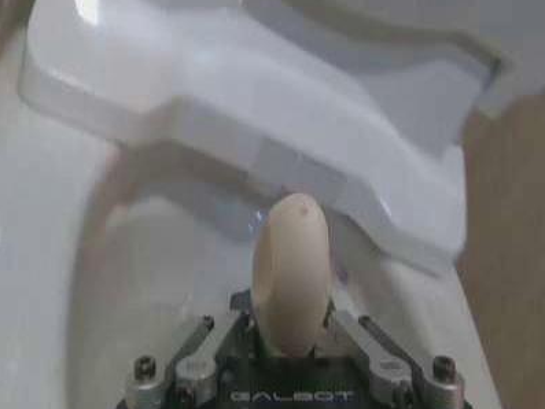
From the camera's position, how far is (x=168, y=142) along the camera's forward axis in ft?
1.09

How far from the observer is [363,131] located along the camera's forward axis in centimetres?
38.2

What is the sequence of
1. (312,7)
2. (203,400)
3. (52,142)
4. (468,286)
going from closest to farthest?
(203,400) < (52,142) < (312,7) < (468,286)

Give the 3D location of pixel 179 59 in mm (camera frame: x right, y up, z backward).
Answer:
(-69, 79, -316)

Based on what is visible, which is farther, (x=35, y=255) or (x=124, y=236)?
(x=124, y=236)

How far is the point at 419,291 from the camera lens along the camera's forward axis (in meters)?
0.40

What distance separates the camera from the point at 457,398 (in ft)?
0.42

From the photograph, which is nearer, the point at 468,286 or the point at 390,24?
the point at 390,24

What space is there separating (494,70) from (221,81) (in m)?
0.23

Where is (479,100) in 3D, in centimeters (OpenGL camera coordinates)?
(18.1, 6.8, -39.0)

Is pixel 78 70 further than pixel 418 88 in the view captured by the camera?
No

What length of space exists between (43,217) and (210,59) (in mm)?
145

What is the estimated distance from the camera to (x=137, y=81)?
30.0 cm

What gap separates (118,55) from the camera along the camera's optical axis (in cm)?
29.6

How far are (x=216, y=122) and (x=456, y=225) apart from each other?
233 mm

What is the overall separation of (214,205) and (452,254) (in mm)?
218

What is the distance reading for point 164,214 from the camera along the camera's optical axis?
0.40 metres

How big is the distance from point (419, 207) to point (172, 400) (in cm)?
31.8

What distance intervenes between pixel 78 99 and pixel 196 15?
0.10 metres

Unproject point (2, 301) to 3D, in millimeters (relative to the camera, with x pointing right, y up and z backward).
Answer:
(-127, -34, -206)

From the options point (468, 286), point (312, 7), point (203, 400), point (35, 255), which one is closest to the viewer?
point (203, 400)

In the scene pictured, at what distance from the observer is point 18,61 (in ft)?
0.93

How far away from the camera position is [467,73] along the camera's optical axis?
376mm
